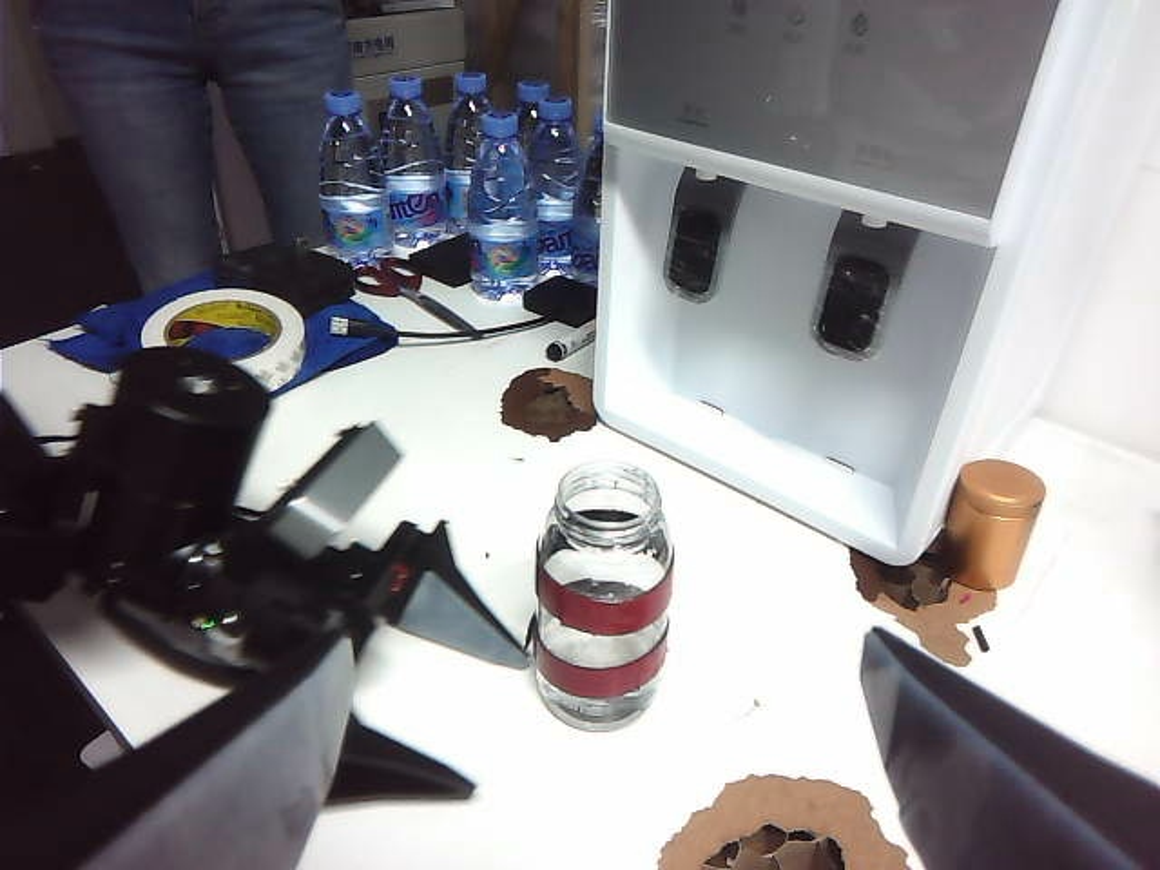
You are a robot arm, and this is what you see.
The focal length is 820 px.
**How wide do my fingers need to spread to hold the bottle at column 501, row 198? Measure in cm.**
6.2 cm

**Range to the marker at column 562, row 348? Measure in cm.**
70.8 cm

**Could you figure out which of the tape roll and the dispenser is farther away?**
The tape roll

